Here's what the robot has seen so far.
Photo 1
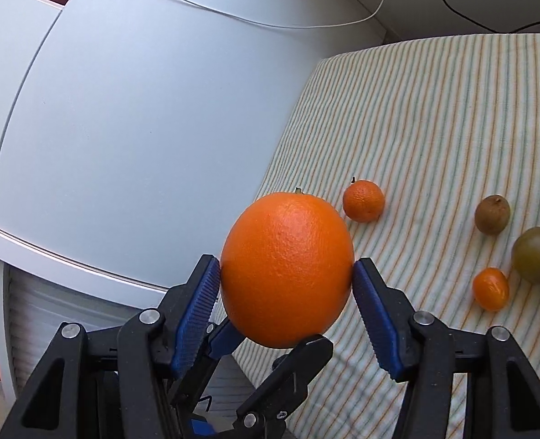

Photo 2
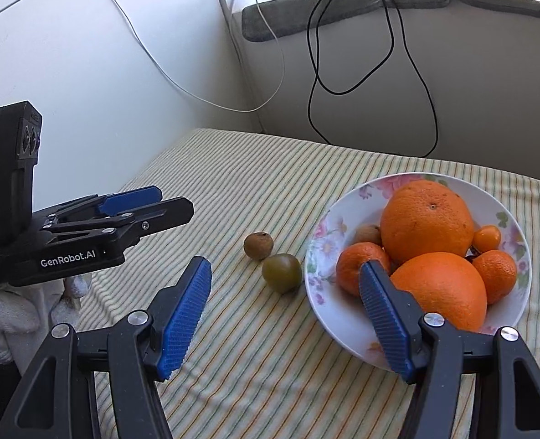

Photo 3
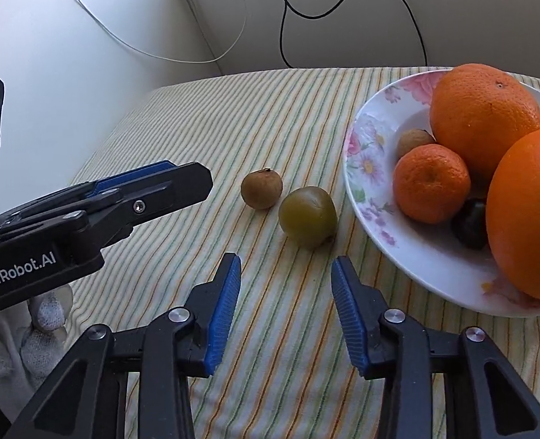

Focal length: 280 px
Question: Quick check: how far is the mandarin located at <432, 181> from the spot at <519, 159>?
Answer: Approximately 44 mm

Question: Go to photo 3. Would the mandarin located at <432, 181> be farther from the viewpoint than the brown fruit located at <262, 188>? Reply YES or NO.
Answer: NO

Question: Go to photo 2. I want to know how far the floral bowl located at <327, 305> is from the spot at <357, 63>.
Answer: Approximately 423 mm

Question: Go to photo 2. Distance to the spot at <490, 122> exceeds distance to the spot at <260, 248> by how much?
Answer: Approximately 93 mm

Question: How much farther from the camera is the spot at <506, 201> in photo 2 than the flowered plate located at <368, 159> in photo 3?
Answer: 63 mm

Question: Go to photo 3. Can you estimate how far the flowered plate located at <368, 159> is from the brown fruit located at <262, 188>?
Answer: Approximately 66 mm

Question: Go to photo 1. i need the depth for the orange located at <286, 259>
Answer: Approximately 103 mm

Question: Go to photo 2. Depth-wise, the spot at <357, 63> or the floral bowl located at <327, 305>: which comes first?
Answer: The floral bowl located at <327, 305>

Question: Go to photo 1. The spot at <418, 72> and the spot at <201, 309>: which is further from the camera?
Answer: The spot at <418, 72>

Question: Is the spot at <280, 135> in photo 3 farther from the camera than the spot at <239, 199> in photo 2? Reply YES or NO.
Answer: NO

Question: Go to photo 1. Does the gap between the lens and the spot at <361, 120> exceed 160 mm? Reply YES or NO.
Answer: YES

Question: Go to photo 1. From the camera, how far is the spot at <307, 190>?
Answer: Approximately 332 mm

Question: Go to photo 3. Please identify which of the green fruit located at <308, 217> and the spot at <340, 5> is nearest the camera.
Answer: The green fruit located at <308, 217>

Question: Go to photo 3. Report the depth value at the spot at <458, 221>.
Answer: Approximately 112 mm

